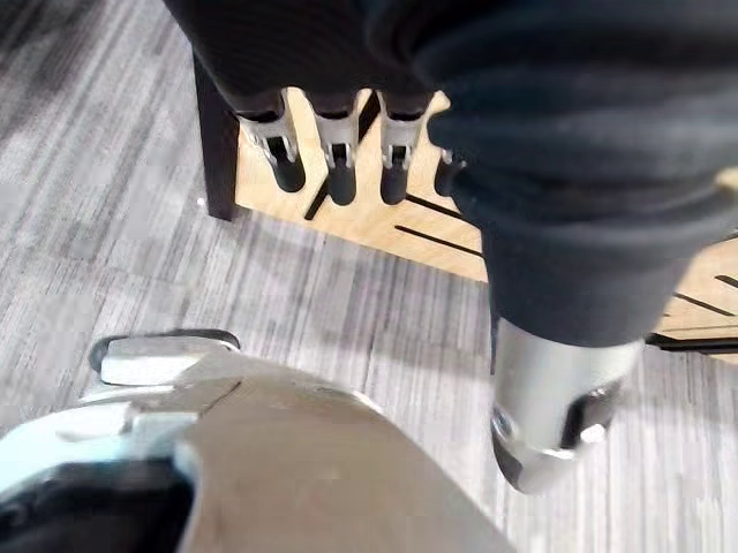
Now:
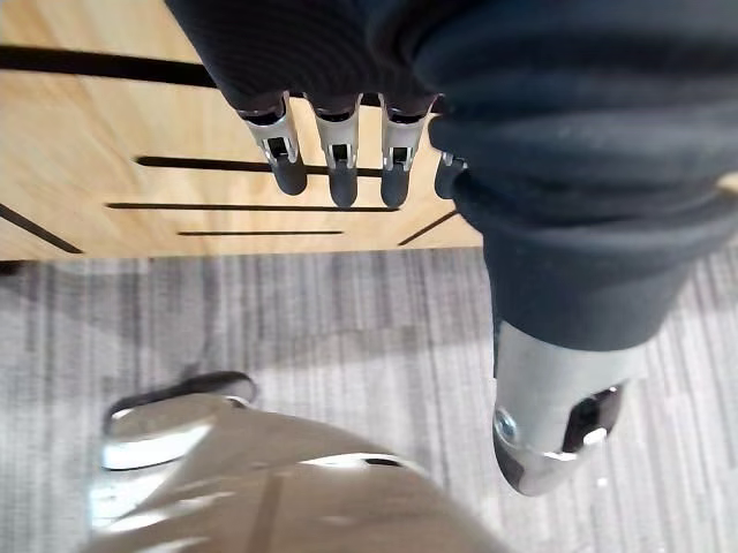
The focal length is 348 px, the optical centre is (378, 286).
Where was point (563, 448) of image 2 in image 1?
on the gripper
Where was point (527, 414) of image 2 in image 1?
on the gripper
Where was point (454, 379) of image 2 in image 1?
hidden
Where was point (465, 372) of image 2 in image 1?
hidden
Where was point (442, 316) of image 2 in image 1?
hidden
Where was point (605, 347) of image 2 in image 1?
on the gripper
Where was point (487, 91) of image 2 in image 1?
on the gripper
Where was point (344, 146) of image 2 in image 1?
on the gripper
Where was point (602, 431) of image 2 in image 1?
on the gripper
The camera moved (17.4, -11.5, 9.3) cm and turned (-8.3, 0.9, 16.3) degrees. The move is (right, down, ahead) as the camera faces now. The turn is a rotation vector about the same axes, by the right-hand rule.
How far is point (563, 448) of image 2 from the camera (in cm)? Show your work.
In image 1: it moves with the camera, so can't triangulate
Depth by eye ~ 9.1 cm
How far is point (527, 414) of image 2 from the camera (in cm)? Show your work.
In image 1: it moves with the camera, so can't triangulate
Depth by eye ~ 9.0 cm
